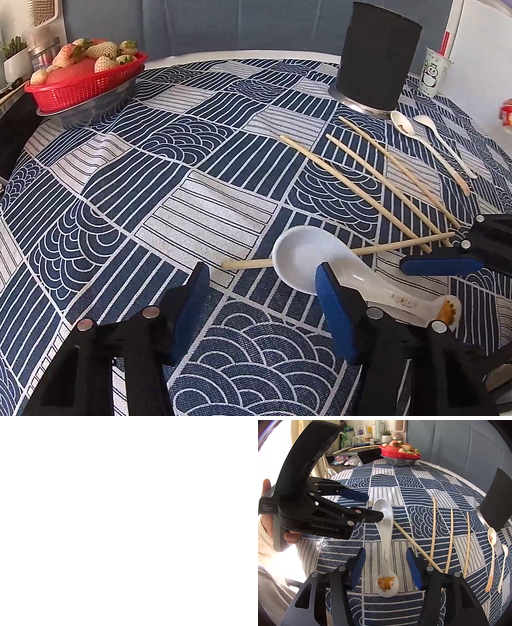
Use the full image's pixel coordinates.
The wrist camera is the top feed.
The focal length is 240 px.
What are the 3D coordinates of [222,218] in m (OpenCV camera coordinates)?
(-0.022, 0.007, 0.154)

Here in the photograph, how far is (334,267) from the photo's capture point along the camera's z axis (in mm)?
119

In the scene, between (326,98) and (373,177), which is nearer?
(373,177)

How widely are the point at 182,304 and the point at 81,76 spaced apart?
0.253 metres

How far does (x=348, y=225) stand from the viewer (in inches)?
6.20

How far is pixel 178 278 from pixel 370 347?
104 mm

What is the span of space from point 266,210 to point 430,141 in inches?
11.54

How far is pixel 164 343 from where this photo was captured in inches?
2.51

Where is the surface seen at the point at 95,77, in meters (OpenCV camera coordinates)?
(-0.166, -0.134, 0.172)

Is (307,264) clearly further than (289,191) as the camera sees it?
No

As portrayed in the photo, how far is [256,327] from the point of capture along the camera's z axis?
4.32 inches

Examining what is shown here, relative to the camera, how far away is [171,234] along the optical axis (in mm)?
143

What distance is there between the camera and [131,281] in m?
0.119

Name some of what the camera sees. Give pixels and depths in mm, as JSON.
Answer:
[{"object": "paper cup", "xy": [432, 74], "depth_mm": 415}, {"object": "black holder", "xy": [373, 56], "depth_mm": 229}]

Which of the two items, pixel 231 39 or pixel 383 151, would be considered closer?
pixel 383 151

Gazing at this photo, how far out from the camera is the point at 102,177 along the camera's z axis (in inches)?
6.65

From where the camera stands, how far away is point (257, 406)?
83mm

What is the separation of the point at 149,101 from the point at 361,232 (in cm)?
28.7
